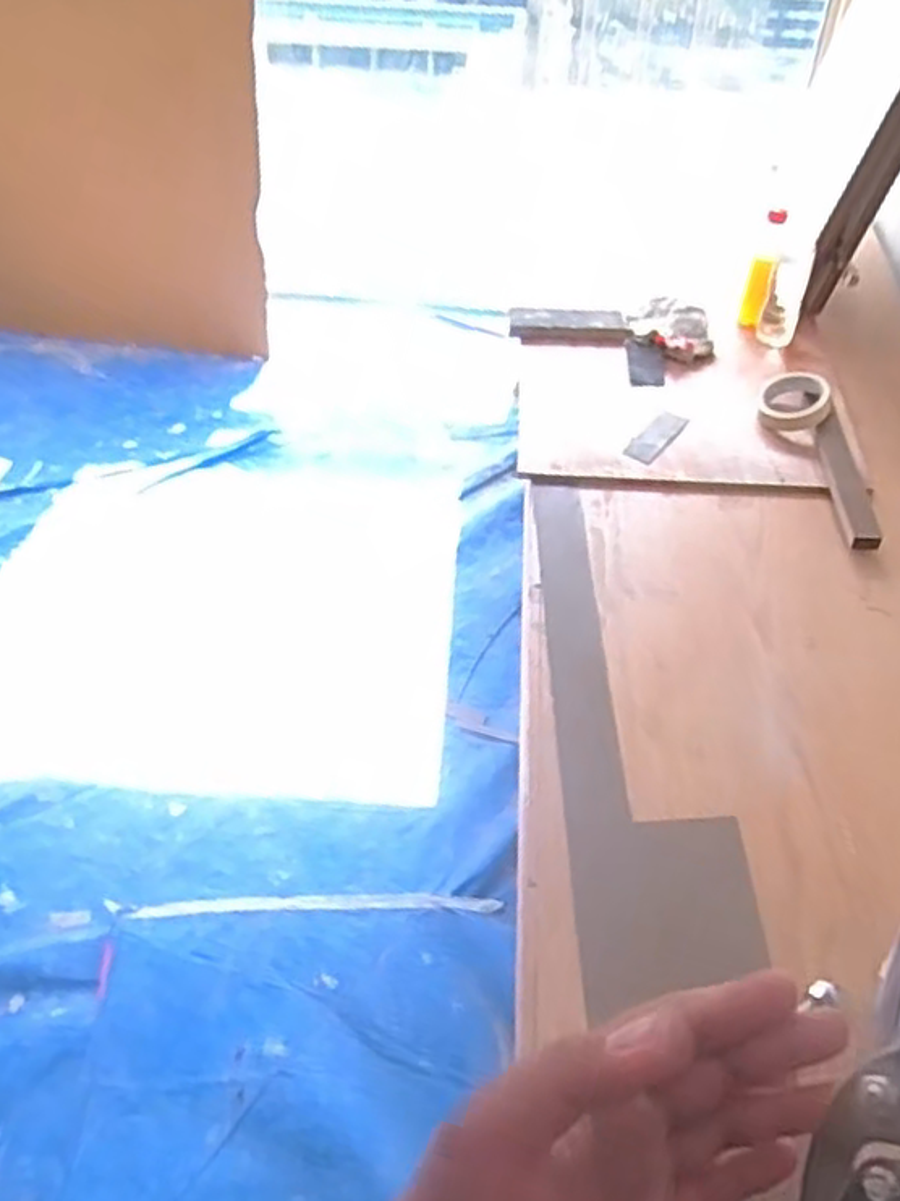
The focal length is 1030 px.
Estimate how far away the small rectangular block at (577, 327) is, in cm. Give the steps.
Edge pixels: (508, 325), (629, 326)
True size ≈ 18.0 cm
Apparent size = √((629 − 508)² + (326 − 325)²) = 121 px
Depth = focal length × true size / apparent size = 1030 × 18.0 / 121 = 153.2 cm
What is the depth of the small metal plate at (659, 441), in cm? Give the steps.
Edge pixels: (678, 414), (632, 460)
True size ≈ 8.8 cm
Apparent size = √((678 − 632)² + (460 − 414)²) = 65 px
Depth = focal length × true size / apparent size = 1030 × 8.8 / 65 = 139.4 cm
